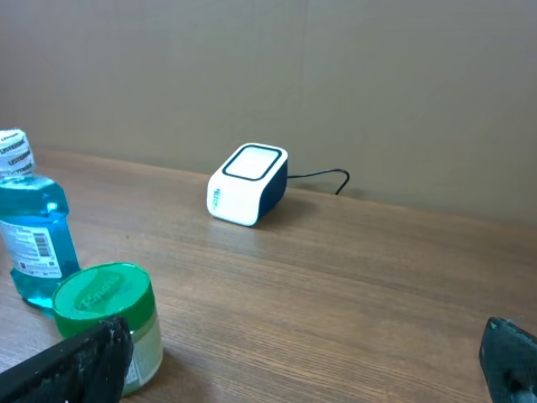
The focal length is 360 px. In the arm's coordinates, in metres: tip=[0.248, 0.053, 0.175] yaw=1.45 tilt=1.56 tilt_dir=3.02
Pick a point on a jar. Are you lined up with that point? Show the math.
Jar: pixel (106, 291)
Going straight down, the gripper lands: below the picture
Gap right in the picture: about -0.142 m
Gap up in the picture: about 0.140 m
Picture right, in the arm's axes = (cos(yaw), sin(yaw)) = (cos(1.45), sin(1.45)) = (0.121, 0.993)
Picture up, in the arm's axes = (-sin(yaw), cos(yaw)) = (-0.993, 0.121)
Move = gap right * picture right + gap up * picture up = -0.142 * (0.121, 0.993) + 0.140 * (-0.993, 0.121) = (-0.156, -0.124) m
New position = tip + move = (0.248, 0.053) + (-0.156, -0.124) = (0.092, -0.071) m
Distance to move = sqrt((-0.156)^2 + (-0.124)^2) = 0.199 m
Lined up (within 0.02 m)? 0.199 >= 0.02, so no
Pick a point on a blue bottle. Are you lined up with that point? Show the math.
Blue bottle: pixel (22, 196)
Going straight down, the gripper lands: below the picture
Gap right in the picture: about -0.238 m
Gap up in the picture: about 0.205 m
Picture right, in the arm's axes = (cos(yaw), sin(yaw)) = (cos(1.45), sin(1.45)) = (0.121, 0.993)
Picture up, in the arm's axes = (-sin(yaw), cos(yaw)) = (-0.993, 0.121)
Move = gap right * picture right + gap up * picture up = -0.238 * (0.121, 0.993) + 0.205 * (-0.993, 0.121) = (-0.232, -0.212) m
New position = tip + move = (0.248, 0.053) + (-0.232, -0.212) = (0.016, -0.159) m
Distance to move = sqrt((-0.232)^2 + (-0.212)^2) = 0.314 m
Lined up (within 0.02 m)? 0.314 >= 0.02, so no
